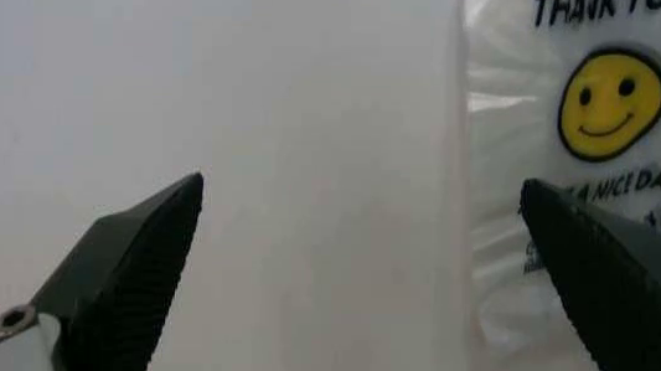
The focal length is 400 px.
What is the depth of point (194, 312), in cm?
45.2
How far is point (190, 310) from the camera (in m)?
0.451
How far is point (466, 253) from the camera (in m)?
0.457
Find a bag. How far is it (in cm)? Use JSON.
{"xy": [597, 41], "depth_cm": 41.2}
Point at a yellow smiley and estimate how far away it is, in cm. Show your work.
Location: (613, 103)
Edge pixels: (575, 69), (642, 136)
Apparent size = sqrt((642 - 575)^2 + (136 - 69)^2) = 95 px
Actual size: about 10.3 cm
Depth = focal length * actual size / apparent size = 400 * 10.3 / 95 = 43.4 cm
